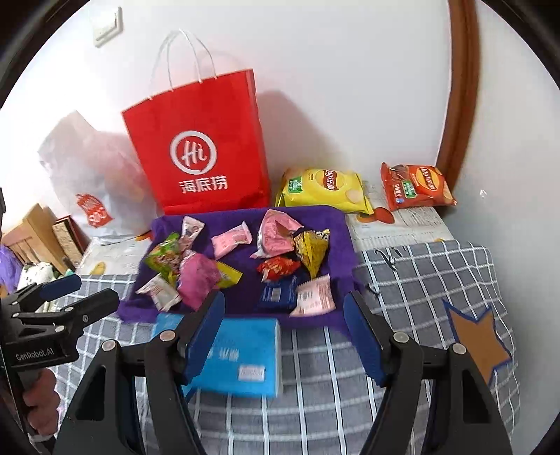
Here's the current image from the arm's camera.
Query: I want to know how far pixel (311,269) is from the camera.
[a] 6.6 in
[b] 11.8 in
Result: [b]
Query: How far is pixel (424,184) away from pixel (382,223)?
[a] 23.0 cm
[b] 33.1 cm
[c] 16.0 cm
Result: [c]
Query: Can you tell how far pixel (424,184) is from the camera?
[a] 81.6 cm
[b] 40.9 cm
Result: [b]
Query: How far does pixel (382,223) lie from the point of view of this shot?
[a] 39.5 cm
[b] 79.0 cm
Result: [a]
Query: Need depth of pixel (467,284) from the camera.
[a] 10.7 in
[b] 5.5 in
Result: [a]
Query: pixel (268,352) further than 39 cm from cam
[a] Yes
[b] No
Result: [b]
